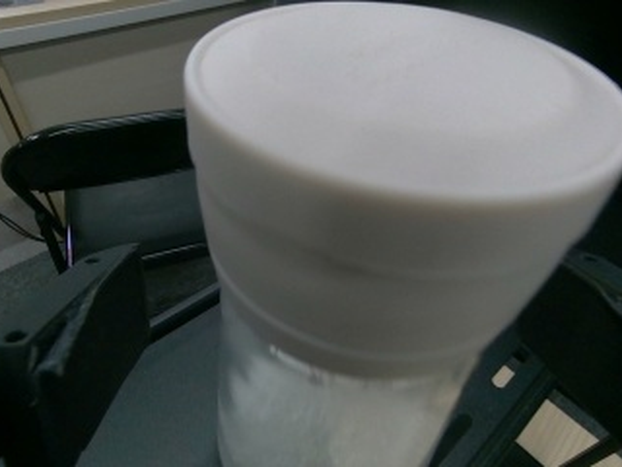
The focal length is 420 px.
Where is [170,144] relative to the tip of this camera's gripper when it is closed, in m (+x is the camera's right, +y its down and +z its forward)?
(-0.245, -0.158, 0.594)

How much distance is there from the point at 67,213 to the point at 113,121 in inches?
16.24

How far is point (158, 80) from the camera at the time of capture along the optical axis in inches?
52.57

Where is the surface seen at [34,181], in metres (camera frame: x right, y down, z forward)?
(-0.470, -0.087, 0.691)

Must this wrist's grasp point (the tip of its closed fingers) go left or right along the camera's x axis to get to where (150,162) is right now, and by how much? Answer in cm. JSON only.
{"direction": "left", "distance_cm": 28.8}

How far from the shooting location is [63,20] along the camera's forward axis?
1.047m

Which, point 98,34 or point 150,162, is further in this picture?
point 98,34

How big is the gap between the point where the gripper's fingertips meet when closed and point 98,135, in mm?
642

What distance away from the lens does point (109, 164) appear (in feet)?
2.308

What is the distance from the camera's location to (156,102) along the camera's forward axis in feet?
4.499

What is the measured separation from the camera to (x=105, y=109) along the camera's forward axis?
1270 millimetres

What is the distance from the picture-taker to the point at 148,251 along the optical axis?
87.7cm

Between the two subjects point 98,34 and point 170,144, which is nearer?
point 170,144

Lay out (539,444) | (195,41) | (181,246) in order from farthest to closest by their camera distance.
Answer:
(195,41) > (181,246) > (539,444)

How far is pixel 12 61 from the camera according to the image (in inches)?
40.91

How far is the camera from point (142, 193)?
3.279 ft

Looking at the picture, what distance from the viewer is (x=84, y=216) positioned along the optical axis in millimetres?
925

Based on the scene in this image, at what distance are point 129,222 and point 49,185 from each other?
8.81 inches

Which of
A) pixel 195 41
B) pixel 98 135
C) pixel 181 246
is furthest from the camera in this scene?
pixel 195 41

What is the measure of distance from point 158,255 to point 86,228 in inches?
6.99

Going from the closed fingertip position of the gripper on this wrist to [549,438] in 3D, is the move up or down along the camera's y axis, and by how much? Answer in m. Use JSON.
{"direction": "down", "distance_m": 0.206}

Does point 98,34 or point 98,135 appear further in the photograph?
point 98,34

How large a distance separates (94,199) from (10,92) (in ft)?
1.365

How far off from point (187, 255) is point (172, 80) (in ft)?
2.423

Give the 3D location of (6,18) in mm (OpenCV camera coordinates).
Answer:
(-731, -516, 973)

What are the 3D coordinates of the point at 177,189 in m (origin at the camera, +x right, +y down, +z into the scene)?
(-0.326, -0.107, 1.017)

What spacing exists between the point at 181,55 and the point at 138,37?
15.1cm
